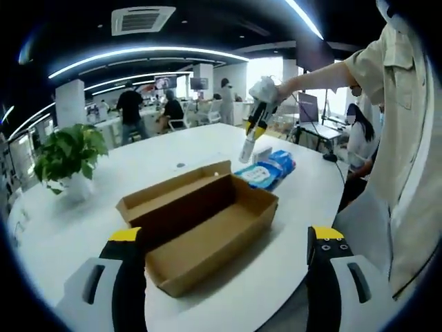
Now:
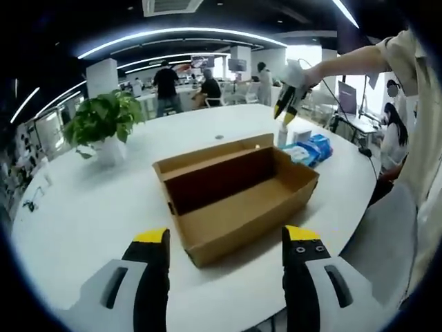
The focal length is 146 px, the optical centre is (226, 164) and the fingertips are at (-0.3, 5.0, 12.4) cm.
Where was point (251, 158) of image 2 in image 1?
[211, 187]
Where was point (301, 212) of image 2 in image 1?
[266, 234]
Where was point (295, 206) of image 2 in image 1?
[258, 231]
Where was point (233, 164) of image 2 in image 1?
[193, 197]
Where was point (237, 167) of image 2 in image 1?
[197, 199]
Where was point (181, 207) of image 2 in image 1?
[149, 244]
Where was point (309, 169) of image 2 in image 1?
[267, 193]
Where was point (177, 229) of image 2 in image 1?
[148, 266]
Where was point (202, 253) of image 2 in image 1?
[175, 285]
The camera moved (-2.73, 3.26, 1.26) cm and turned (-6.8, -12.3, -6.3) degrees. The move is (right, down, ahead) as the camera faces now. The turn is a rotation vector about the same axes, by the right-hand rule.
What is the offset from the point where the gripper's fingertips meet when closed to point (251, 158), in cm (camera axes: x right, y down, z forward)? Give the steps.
Match in image 1: (211, 187)
Lens distortion: too large to triangulate
Estimated depth ≈ 35.5 cm
Right of the camera ≈ 6.2 cm
Down from the camera ≈ -1.6 cm
Offset = (right, down, depth) - fingertips = (6.2, -1.6, 35.5) - (-0.3, 5.0, 12.4) = (6.5, -6.6, 23.1) cm
Between the fingers? no
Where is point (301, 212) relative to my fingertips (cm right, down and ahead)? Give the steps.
Match in image 1: (266, 234)
Lens distortion: too large to triangulate
Estimated depth ≈ 29.7 cm
Right of the camera ≈ 17.6 cm
Down from the camera ≈ 11.2 cm
Offset = (right, down, depth) - fingertips = (17.6, 11.2, 29.7) - (-0.3, 5.0, 12.4) = (17.9, 6.2, 17.3) cm
Between the fingers? no
